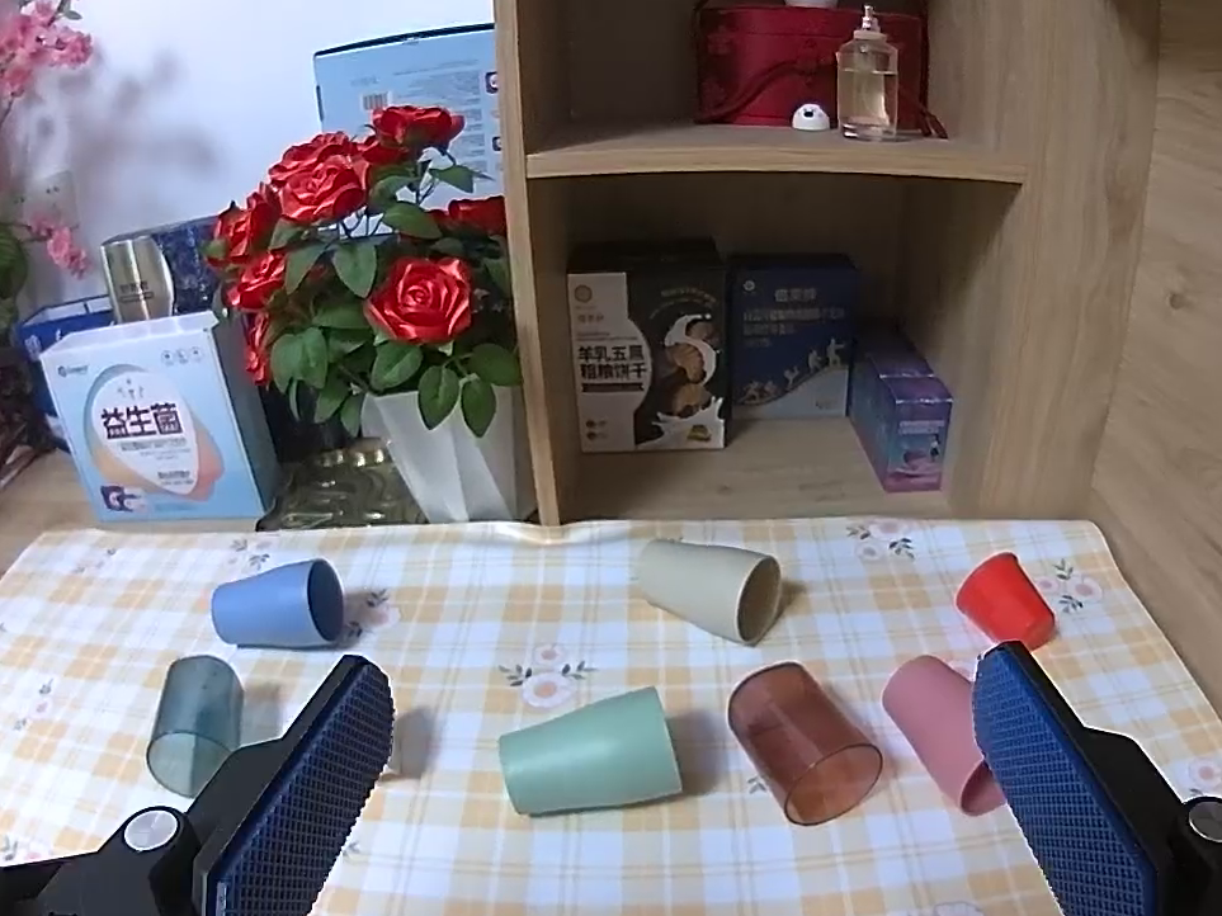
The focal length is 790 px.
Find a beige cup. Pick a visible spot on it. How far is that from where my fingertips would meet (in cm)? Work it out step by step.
Where the fingertips would meet: at (681, 674), depth ≈ 12.9 cm
Beige cup: at (709, 589), depth ≈ 58.7 cm
Ahead = object depth − fingertip depth = 58.7 − 12.9 = 45.8 cm
Right of the fingertips ≈ 2.5 cm
Down from the fingertips ≈ 6.2 cm
Distance = √(ahead² + right² + down²) = √(45.8² + 2.5² + 6.2²) = 46.3 cm
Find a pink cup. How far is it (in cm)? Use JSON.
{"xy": [935, 731], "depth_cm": 45.9}
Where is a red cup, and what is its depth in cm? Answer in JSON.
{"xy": [1006, 598], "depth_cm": 56.7}
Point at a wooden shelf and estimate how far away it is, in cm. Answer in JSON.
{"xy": [777, 159], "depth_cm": 57.1}
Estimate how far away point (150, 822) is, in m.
0.067
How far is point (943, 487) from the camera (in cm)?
82.5
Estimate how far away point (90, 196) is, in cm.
88.1
